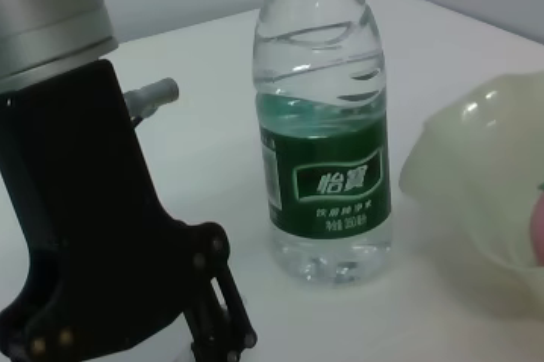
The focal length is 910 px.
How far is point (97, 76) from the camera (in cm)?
27.8
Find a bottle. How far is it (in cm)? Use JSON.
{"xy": [318, 58], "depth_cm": 39.7}
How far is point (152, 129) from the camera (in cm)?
64.7
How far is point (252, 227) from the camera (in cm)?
50.5
